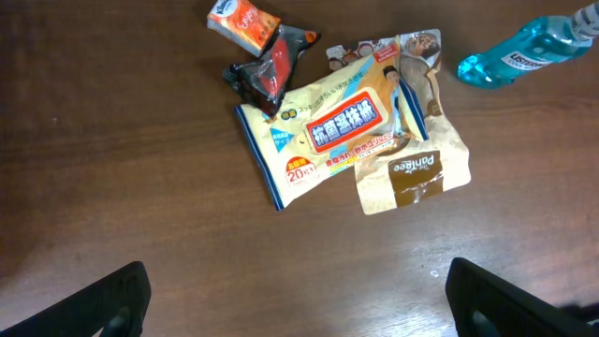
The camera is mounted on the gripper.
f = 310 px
The side offset from the fingertips to the packet seen at (246, 24) works out to 6.3 cm to the left.
The gripper is lined up with the blue mouthwash bottle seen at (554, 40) once it moves 27.2 cm to the right and 5.4 cm up.
Projected onto the approach axis, the distance from the fingertips to the blue mouthwash bottle comes to 27.9 cm.
